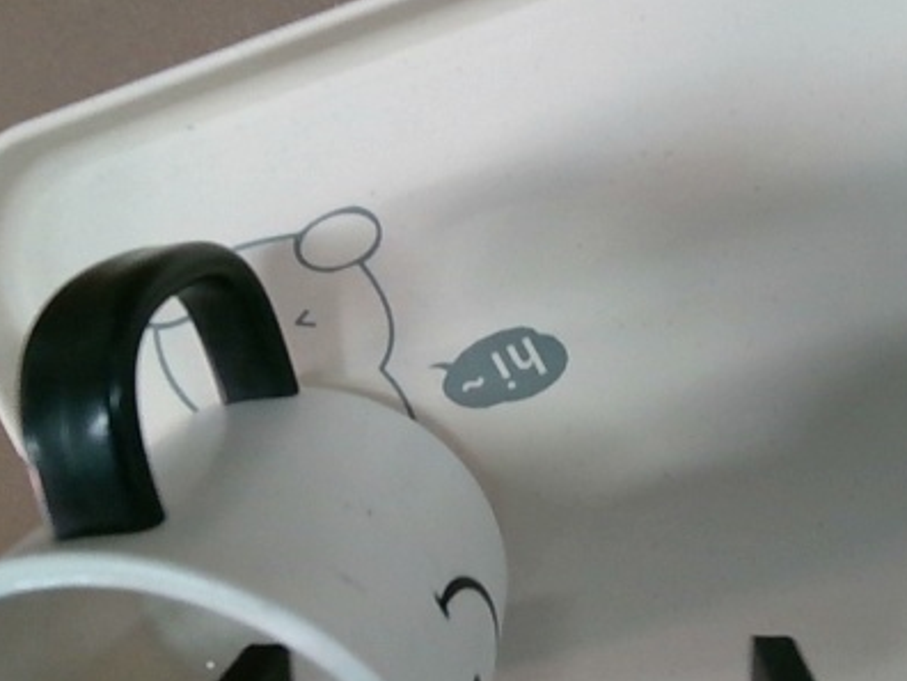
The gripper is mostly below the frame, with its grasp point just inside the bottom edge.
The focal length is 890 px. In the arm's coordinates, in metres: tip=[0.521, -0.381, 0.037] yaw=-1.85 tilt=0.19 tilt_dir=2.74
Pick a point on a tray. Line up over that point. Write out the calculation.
Tray: pixel (818, 221)
Spot straight below the gripper: (539, 552)
Offset right in the image ~ 0.061 m
Offset up in the image ~ 0.076 m
Image right, in the arm's axes = (cos(yaw), sin(yaw)) = (cos(-1.85), sin(-1.85)) = (-0.276, -0.961)
Image up, in the arm's axes = (-sin(yaw), cos(yaw)) = (0.961, -0.276)
Move = offset right * image right + offset up * image up = 0.061 * (-0.276, -0.961) + 0.076 * (0.961, -0.276) = (0.056, -0.080) m
New position = tip + move = (0.521, -0.381) + (0.056, -0.080) = (0.577, -0.461) m
Length of the move = sqrt(0.056**2 + (-0.080)**2) = 0.098 m
Lined up to begin with (within 0.02 m)? 0.098 >= 0.02, so no
